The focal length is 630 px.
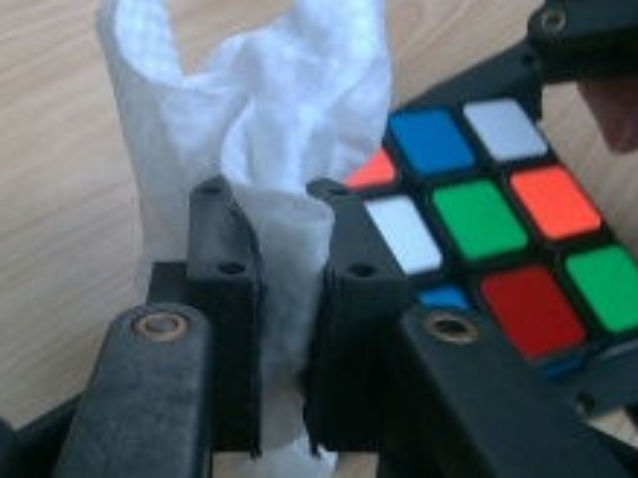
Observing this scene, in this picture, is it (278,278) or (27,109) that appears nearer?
(278,278)

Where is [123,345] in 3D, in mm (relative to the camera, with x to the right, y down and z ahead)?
(-21, 11, 65)

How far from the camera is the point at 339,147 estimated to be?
0.103m

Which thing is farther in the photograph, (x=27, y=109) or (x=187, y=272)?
(x=27, y=109)

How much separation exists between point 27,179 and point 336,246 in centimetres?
13.4

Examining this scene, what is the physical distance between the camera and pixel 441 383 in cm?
6.4

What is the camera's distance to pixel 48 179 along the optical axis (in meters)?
0.182

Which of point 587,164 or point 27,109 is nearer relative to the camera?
point 27,109

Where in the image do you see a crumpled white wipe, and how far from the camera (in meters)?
(249,135), 0.093 meters

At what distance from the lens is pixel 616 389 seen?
12.1cm

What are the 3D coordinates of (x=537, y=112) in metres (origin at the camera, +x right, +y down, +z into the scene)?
(0.049, -0.029, 0.155)

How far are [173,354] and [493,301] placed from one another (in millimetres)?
66

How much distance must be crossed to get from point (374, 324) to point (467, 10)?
0.274m

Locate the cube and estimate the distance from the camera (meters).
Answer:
[502,225], 0.124 meters

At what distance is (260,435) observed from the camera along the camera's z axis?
0.269 feet

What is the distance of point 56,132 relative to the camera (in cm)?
19.2

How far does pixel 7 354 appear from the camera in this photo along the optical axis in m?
0.151

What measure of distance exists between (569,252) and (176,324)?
0.082 metres

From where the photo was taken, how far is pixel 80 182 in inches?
7.30
